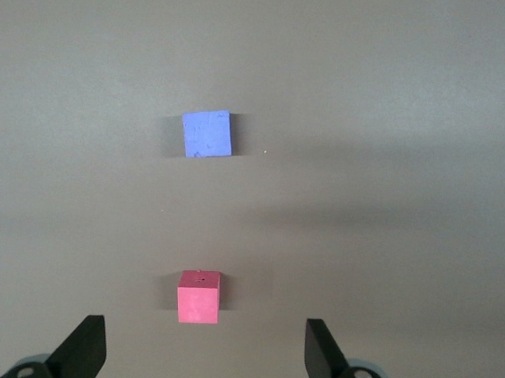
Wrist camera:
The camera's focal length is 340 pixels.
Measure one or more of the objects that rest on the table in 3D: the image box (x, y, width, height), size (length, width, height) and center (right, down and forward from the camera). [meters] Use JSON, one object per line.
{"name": "pink cube", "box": [177, 270, 44, 54], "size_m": [0.065, 0.062, 0.059], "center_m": [-0.082, 0.165, 0.522]}

